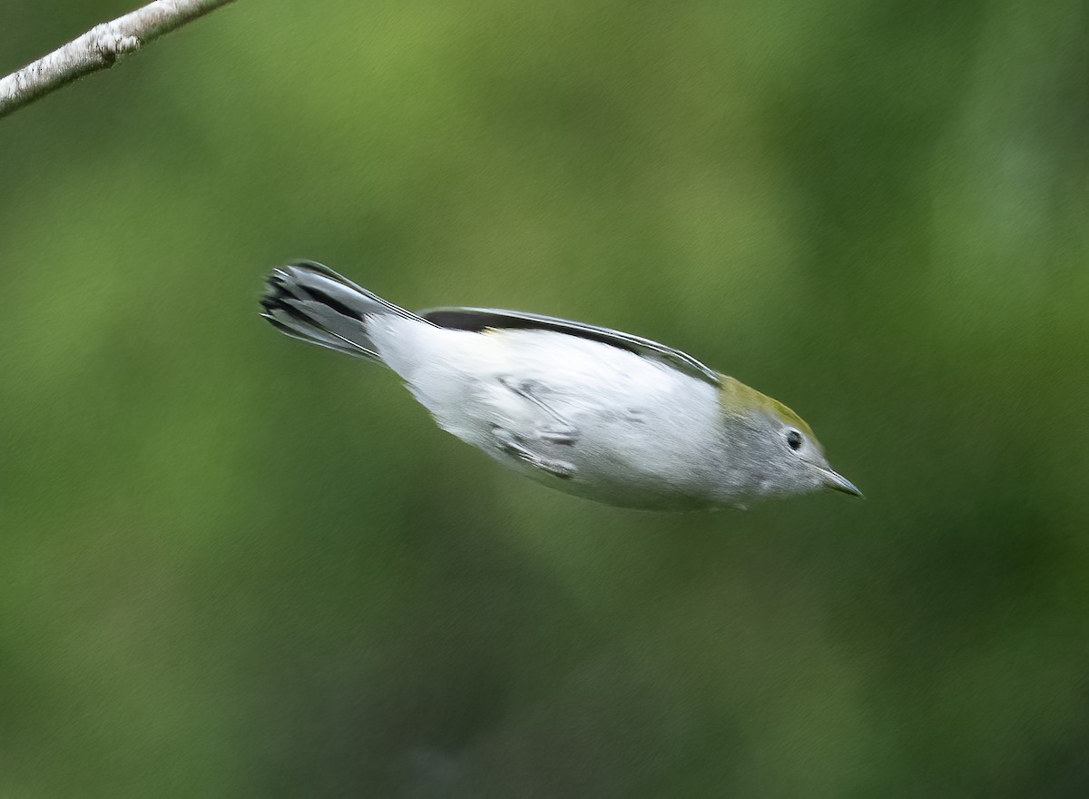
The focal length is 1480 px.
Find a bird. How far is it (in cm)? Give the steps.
Pixel: (570, 396)
Edge pixels: (260, 300), (857, 492)
Span in the image = sqrt((857 - 260)^2 + (492 - 300)^2) = 627 px
Real span ≈ 11.5 cm
Depth = focal length * real span / span in the image = 1480 * 11.5 / 627 = 27.1 cm
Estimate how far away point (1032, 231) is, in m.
0.368
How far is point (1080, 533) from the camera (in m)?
0.370
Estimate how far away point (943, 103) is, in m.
0.366
